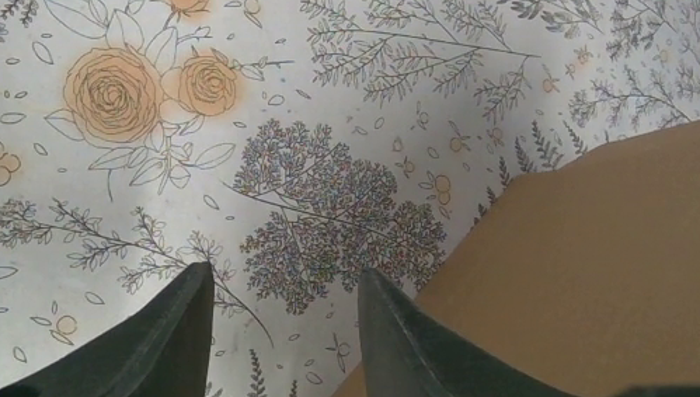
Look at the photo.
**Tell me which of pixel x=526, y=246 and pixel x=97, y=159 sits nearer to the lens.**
pixel x=97, y=159

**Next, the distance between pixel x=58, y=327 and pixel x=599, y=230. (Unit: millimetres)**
224

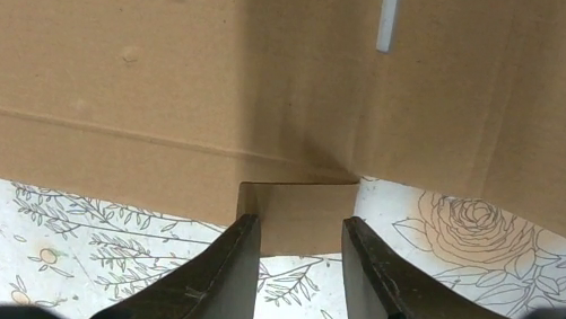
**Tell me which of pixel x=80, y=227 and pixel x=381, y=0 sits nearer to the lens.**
pixel x=381, y=0

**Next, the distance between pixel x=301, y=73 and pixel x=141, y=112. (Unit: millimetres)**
59

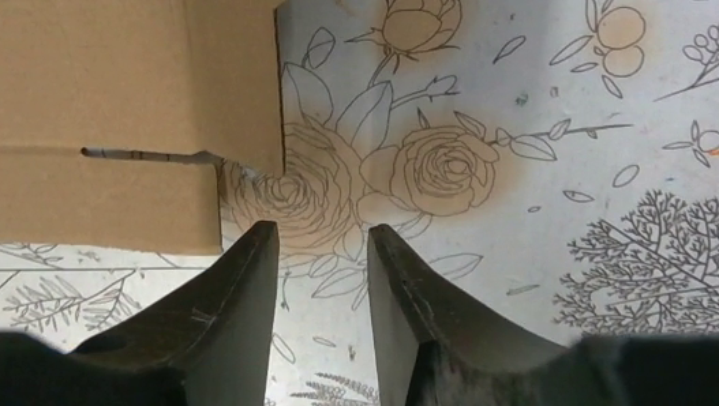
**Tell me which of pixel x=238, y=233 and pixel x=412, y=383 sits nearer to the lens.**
pixel x=412, y=383

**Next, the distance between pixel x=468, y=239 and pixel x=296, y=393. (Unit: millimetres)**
80

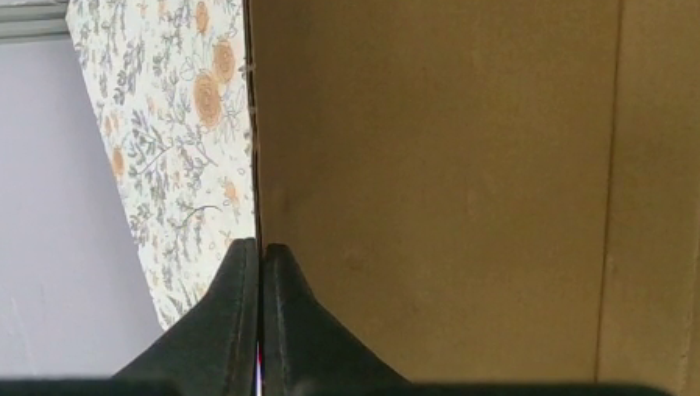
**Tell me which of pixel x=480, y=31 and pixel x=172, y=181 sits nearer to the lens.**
pixel x=480, y=31

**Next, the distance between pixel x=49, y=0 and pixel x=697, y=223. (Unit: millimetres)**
694

